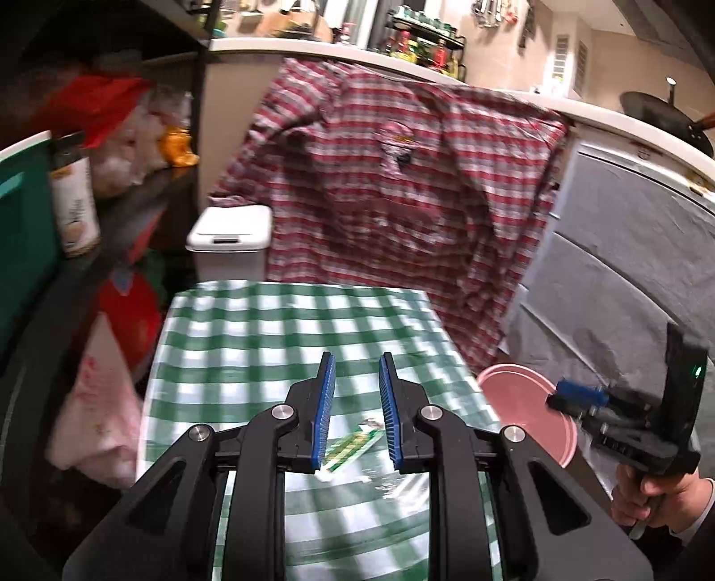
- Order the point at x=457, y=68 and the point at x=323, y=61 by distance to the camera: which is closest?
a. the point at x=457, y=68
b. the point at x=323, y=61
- b
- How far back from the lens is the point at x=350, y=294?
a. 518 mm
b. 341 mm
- a
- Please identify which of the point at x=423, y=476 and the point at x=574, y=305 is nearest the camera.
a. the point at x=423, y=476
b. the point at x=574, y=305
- a
